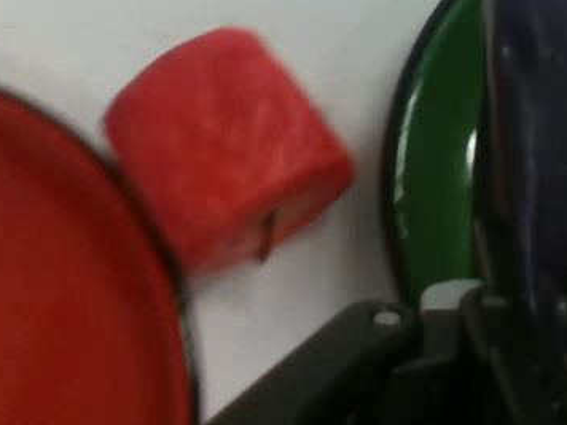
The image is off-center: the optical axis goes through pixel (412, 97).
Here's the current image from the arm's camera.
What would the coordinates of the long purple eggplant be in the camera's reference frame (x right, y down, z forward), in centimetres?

[2.3, -1.0, 15.7]

